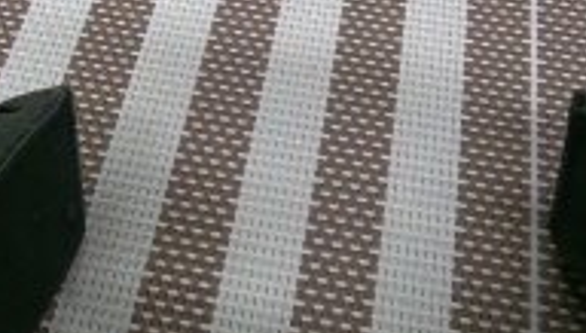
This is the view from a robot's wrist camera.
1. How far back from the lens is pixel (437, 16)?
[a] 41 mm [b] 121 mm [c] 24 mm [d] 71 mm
[b] 121 mm
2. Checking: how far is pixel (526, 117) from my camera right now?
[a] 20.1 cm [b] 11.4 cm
[b] 11.4 cm
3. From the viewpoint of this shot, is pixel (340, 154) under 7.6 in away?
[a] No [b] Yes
[b] Yes
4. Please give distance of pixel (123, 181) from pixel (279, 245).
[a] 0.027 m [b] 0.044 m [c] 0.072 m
[a] 0.027 m
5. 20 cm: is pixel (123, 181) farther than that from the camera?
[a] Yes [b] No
[b] No
